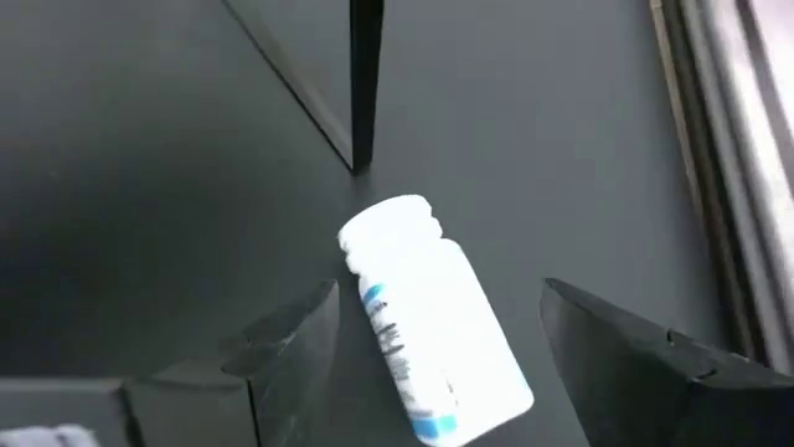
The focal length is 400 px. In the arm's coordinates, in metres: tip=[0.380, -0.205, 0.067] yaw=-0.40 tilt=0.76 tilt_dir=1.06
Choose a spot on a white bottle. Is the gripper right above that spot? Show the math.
White bottle: pixel (427, 325)
Spot straight below the gripper: (427, 304)
Gap right in the picture ~ 0.000 m
Gap up in the picture ~ -0.007 m
Picture right, in the arm's axes = (cos(yaw), sin(yaw)) = (cos(-0.40), sin(-0.40)) = (0.921, -0.389)
Picture up, in the arm's axes = (-sin(yaw), cos(yaw)) = (0.389, 0.921)
Move = gap right * picture right + gap up * picture up = 0.000 * (0.921, -0.389) + (-0.007) * (0.389, 0.921) = (-0.003, -0.006) m
Goal = tip + move = (0.380, -0.205) + (-0.003, -0.006) = (0.377, -0.211) m
Distance to move = sqrt((-0.003)**2 + (-0.006)**2) = 0.007 m
Lined up (within 0.02 m)? 0.007 < 0.02, so yes
